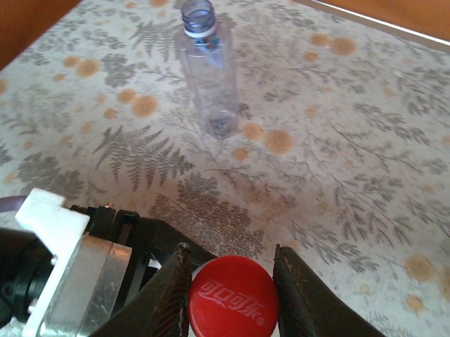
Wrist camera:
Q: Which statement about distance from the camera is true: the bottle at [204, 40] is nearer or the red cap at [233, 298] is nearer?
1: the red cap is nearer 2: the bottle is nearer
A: 1: the red cap is nearer
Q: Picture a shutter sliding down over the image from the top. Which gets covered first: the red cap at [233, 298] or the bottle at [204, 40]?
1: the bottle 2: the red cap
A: 1: the bottle
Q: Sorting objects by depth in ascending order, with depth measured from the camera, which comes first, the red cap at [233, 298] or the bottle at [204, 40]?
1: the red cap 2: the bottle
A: 1: the red cap
